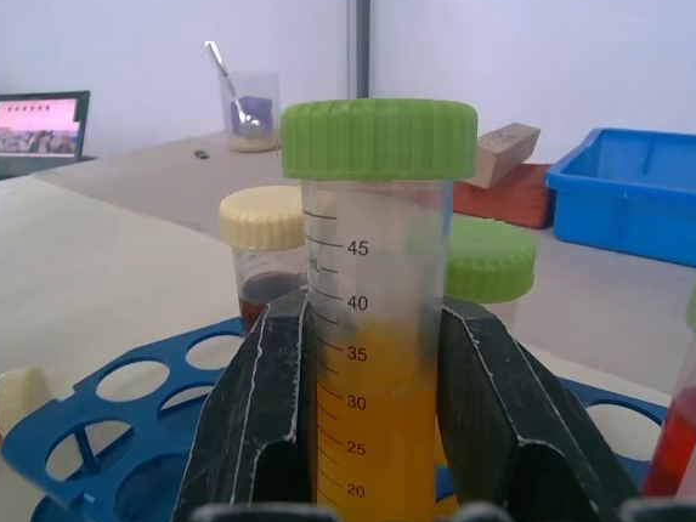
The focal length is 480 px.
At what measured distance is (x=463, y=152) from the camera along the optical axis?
74 mm

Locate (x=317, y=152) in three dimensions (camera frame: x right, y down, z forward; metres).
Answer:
(-0.005, -0.016, 0.072)

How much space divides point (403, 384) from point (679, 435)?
0.091 meters

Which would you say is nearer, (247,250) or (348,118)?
(348,118)

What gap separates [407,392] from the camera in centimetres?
8.3

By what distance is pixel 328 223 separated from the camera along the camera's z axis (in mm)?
77

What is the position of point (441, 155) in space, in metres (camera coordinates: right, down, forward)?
(0.014, -0.016, 0.072)

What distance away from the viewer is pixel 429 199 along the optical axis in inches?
2.97

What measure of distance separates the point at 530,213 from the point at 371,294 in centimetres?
39.9

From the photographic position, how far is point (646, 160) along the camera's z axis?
54.6cm

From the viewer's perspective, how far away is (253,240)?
0.517 ft

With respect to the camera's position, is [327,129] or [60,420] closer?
[327,129]

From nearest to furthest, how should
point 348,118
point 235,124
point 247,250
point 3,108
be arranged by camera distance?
1. point 348,118
2. point 247,250
3. point 235,124
4. point 3,108

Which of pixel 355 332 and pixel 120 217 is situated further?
pixel 120 217

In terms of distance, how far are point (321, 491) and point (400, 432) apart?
0.020 meters

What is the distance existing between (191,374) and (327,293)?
0.127 metres

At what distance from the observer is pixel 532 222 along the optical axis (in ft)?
1.436

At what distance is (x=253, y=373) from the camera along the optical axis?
0.066 metres

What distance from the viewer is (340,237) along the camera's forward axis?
7.6cm

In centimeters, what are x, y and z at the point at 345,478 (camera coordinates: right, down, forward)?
(0.0, 4.0, 8.9)

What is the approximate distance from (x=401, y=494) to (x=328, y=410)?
0.022 metres

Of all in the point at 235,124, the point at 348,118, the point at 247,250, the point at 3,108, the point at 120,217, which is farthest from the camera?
the point at 3,108

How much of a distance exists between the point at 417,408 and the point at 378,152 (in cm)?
4.5
